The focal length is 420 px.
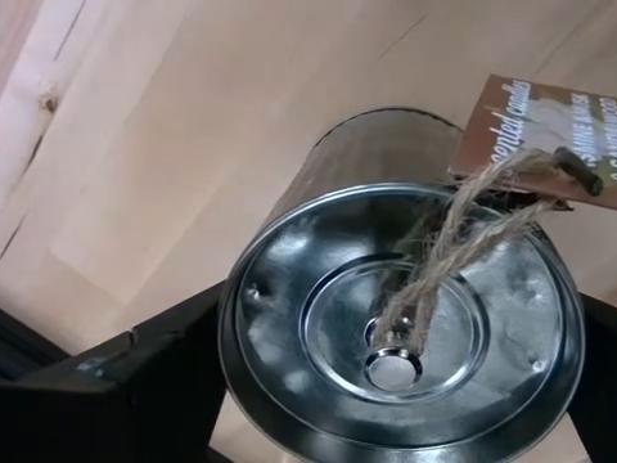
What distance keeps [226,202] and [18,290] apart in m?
0.135

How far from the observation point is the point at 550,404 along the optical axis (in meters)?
0.083

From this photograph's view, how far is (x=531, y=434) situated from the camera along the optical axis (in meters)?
0.085

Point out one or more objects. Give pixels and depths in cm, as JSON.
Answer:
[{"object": "silvery tin holder", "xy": [401, 337], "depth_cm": 8.1}]

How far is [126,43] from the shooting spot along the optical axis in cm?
18.0

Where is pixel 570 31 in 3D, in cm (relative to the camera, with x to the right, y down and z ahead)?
(10.0, -7.7, 15.0)

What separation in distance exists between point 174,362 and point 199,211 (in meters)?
0.139

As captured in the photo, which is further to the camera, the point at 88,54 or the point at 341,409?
the point at 88,54

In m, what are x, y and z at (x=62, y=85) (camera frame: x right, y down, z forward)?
(-0.106, -0.063, 0.192)

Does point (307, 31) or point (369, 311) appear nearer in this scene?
point (369, 311)

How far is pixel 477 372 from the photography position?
0.283 ft

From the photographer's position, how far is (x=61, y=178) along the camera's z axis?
0.212 m

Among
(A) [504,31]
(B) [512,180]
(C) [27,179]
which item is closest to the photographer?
(B) [512,180]

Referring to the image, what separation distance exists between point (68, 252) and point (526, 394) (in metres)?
0.225

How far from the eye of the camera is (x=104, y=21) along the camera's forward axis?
0.580 ft

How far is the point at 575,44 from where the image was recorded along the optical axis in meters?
0.151

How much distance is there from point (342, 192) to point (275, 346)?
0.038 metres

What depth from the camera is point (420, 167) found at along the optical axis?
8.4cm
